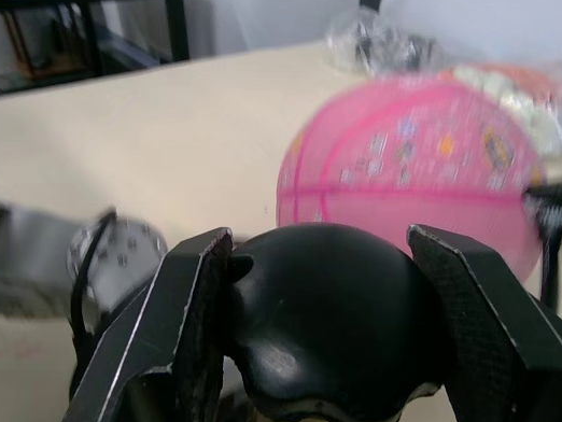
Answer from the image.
Taking depth into account, what's the distance between the rounded black handle near (323, 324) and point (521, 120)?
Taking depth into account, the rounded black handle near (323, 324) and point (521, 120) are 54.0 cm apart.
Does point (267, 403) or point (101, 280) sit farther from the camera?
In this photo, of point (267, 403) and point (101, 280), the more distant one is point (101, 280).
What is the range offset of point (394, 47) behind point (454, 224)?
From the viewpoint, point (394, 47) is farther than point (454, 224) by approximately 47.8 cm.
